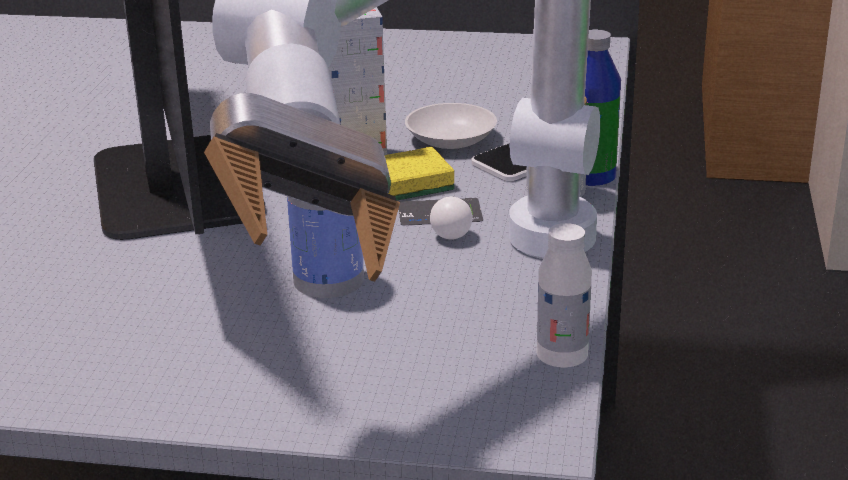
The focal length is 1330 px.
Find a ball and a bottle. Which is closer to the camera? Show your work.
Ball: at (451, 218), depth ≈ 131.2 cm
Bottle: at (564, 298), depth ≈ 110.0 cm
Comparison: 110.0 < 131.2
Closer to the camera: bottle
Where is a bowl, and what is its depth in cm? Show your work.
Position in the image: (450, 124)
Edge pixels: (406, 126), (494, 126)
Size in pixels = 494 − 406 = 88 px
Real size ≈ 10.3 cm
Distance from the camera = focal length × real size ÷ size in pixels = 1330 × 10.3 ÷ 88 = 155.7 cm
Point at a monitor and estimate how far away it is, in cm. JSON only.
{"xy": [158, 184], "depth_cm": 142.0}
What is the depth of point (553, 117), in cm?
124.5
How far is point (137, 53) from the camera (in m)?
1.348
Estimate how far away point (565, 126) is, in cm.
124.3
